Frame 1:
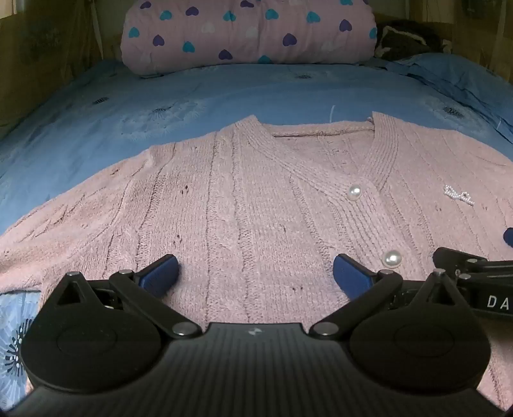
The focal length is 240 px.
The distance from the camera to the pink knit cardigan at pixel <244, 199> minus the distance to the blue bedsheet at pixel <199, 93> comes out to -27 centimetres.
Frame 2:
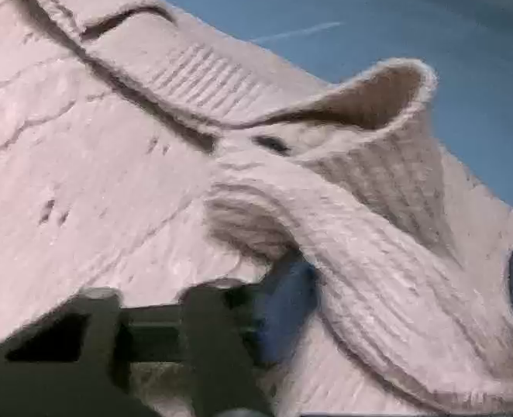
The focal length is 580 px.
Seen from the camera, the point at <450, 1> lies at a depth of 43 centimetres.
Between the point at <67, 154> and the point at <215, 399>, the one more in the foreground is the point at <215, 399>.
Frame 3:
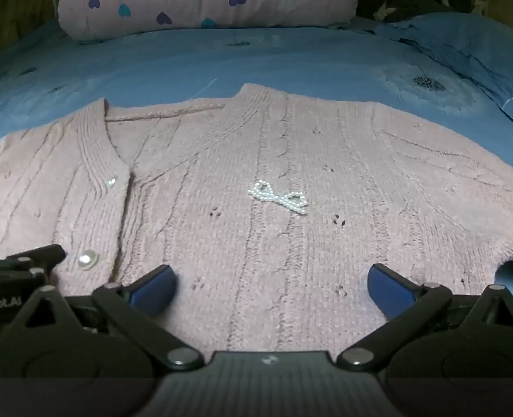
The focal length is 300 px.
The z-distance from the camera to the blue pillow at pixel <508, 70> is 34 centimetres.
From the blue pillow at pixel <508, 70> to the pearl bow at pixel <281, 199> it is 51 centimetres.
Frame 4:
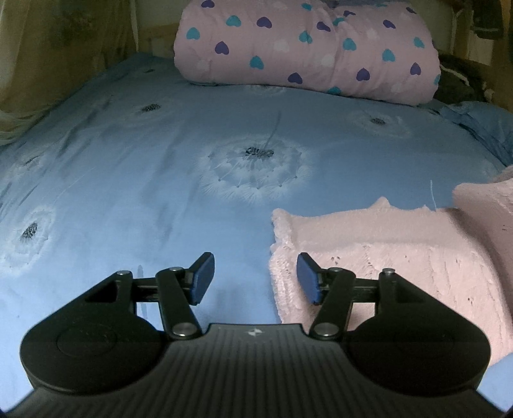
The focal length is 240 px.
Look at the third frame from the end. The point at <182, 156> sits 18 centimetres from the camera.
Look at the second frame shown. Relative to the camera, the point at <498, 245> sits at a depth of 22 centimetres.
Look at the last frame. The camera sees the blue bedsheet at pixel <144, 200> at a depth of 30 centimetres.
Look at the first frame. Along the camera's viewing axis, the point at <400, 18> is 88 centimetres out.
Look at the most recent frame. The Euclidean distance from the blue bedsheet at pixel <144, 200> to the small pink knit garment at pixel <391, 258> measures 30 centimetres.
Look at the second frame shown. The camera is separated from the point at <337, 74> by 30 centimetres.
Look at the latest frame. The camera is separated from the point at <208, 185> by 32 centimetres.
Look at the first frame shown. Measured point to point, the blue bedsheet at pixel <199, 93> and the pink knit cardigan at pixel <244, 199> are 37 centimetres apart.
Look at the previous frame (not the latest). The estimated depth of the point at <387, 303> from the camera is 11 centimetres.
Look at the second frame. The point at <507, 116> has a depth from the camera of 32 centimetres.
